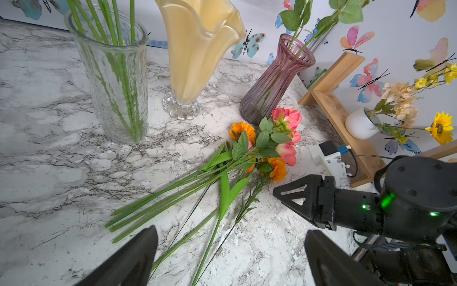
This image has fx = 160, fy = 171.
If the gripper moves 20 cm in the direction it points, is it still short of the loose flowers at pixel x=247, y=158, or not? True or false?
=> true
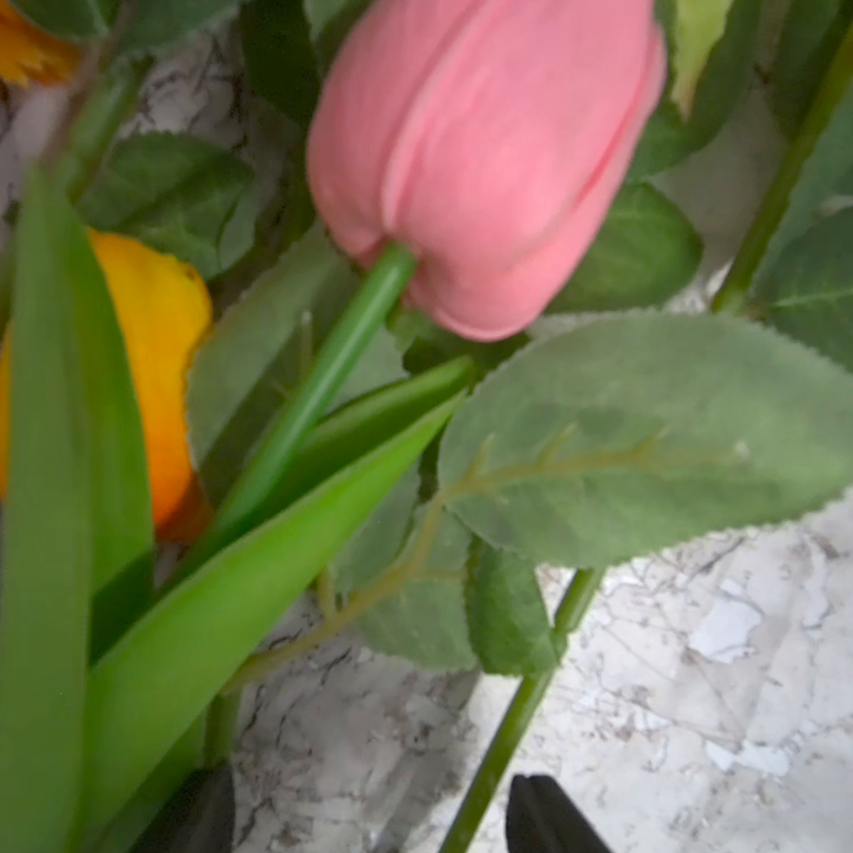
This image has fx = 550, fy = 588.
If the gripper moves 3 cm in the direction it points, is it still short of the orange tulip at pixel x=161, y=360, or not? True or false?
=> false
